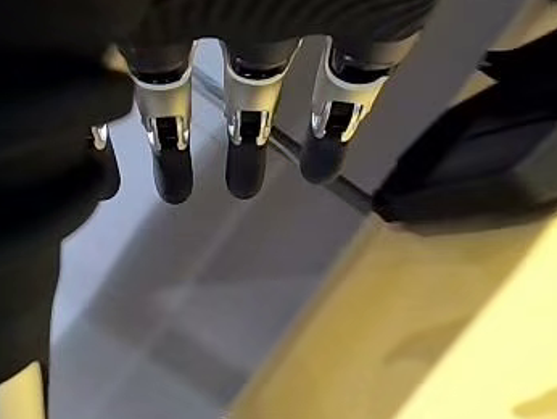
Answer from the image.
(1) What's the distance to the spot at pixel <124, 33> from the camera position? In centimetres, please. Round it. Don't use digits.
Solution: Six centimetres.
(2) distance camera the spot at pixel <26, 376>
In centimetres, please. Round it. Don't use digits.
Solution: Six centimetres.
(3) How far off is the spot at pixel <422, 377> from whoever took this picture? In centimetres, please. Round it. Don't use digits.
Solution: Thirty-one centimetres.
